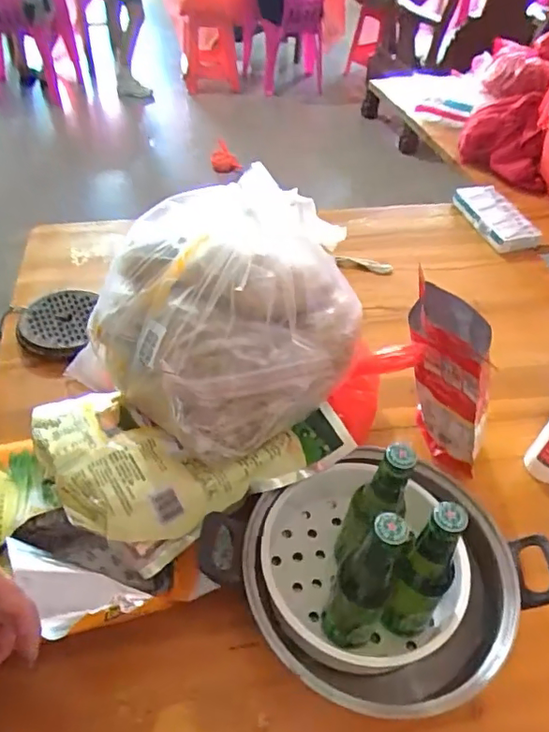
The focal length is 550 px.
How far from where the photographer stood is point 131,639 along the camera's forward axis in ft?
1.805

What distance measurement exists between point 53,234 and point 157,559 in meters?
0.699

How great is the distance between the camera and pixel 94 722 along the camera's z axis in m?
0.503

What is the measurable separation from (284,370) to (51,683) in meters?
0.383

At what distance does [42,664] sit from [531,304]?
0.885m

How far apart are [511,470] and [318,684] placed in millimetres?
398

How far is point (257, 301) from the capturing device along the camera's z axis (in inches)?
21.19

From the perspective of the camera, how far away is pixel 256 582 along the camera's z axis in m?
0.528

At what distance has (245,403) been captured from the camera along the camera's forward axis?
52.7 cm

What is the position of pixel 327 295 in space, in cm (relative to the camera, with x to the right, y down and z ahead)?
(5.9, -7.9, 61.1)

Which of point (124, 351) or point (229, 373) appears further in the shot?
point (124, 351)

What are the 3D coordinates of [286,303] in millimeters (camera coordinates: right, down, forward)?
(12, -63, 549)

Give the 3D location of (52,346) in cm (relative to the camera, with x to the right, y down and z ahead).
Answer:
(-31.7, -2.7, 78.1)

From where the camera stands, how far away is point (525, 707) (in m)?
0.515

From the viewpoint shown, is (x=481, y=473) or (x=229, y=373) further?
(x=481, y=473)

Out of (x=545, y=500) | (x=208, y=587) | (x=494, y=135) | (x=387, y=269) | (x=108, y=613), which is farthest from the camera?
(x=494, y=135)

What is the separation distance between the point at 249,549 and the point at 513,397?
0.476 metres

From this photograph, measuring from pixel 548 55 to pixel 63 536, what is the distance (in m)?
1.550

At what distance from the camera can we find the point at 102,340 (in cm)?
60.5

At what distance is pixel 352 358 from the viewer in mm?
584

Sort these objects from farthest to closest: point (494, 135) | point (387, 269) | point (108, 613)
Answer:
point (494, 135), point (387, 269), point (108, 613)

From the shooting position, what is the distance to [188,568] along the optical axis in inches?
21.74

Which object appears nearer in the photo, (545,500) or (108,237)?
(545,500)
